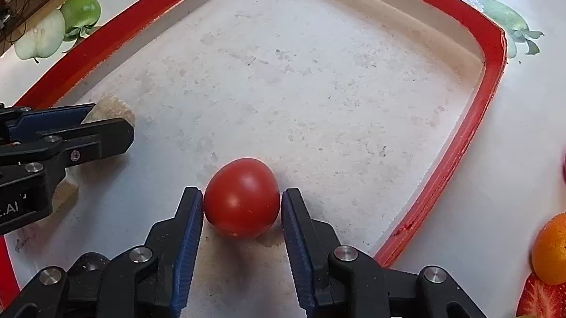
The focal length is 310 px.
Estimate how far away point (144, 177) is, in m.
0.154
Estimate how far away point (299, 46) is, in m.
0.182
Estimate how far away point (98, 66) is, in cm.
19.8
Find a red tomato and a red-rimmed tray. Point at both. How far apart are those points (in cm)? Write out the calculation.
Red tomato: pixel (240, 198), depth: about 10.9 cm
Red-rimmed tray: pixel (177, 0), depth: about 21.2 cm
Offset in the image plane: about 12.5 cm
Depth offset = 21.2 - 10.9 = 10.3 cm
Distance = sqrt(offset in the image plane^2 + depth offset^2) = sqrt(12.5^2 + 10.3^2) = 16.2 cm
